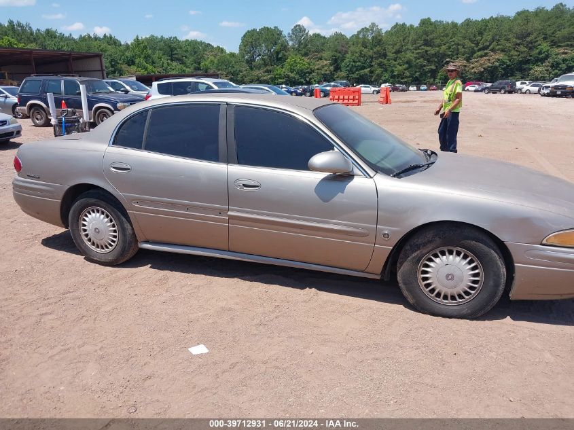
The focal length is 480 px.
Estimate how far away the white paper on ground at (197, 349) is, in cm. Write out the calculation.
Endpoints: (189, 351), (207, 348)
Real span: about 12.8 cm
Apparent span = sqrt((207 - 189)^2 + (351 - 348)^2) = 18 px
Distance = focal length * real span / apparent span = 480 * 12.8 / 18 = 341.3 cm
